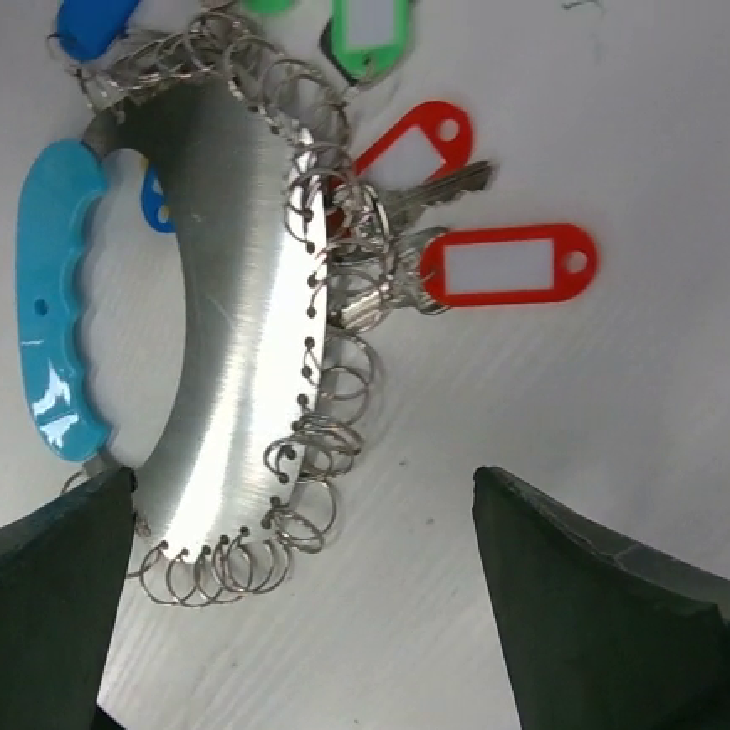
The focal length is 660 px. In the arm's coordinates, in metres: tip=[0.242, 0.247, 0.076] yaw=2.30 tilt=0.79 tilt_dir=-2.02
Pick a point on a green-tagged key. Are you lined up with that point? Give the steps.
Green-tagged key: pixel (370, 29)
Where the gripper would land if lowered straight down: (378, 424)
Gap right in the picture ≈ -0.003 m
Gap up in the picture ≈ 0.117 m
Picture right, in the arm's axes = (cos(yaw), sin(yaw)) = (cos(2.30), sin(2.30)) = (-0.666, 0.746)
Picture up, in the arm's axes = (-sin(yaw), cos(yaw)) = (-0.746, -0.666)
Move = gap right × picture right + gap up × picture up = -0.003 × (-0.666, 0.746) + 0.117 × (-0.746, -0.666) = (-0.085, -0.080) m
New position = tip + move = (0.242, 0.247) + (-0.085, -0.080) = (0.157, 0.167) m
Length of the move = √((-0.085)² + (-0.080)²) = 0.117 m
Lined up (within 0.02 m)? 0.117 ≥ 0.02, so no
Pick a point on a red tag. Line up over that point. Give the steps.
Red tag: pixel (544, 260)
Where the gripper would land if lowered straight down: (378, 424)
Gap right in the picture ≈ 0.047 m
Gap up in the picture ≈ 0.050 m
Picture right, in the arm's axes = (cos(yaw), sin(yaw)) = (cos(2.30), sin(2.30)) = (-0.666, 0.746)
Picture up, in the arm's axes = (-sin(yaw), cos(yaw)) = (-0.746, -0.666)
Move = gap right × picture right + gap up × picture up = 0.047 × (-0.666, 0.746) + 0.050 × (-0.746, -0.666) = (-0.069, 0.002) m
New position = tip + move = (0.242, 0.247) + (-0.069, 0.002) = (0.173, 0.249) m
Length of the move = √((-0.069)² + 0.002²) = 0.069 m
Lined up already (within 0.02 m)? 0.069 ≥ 0.02, so no
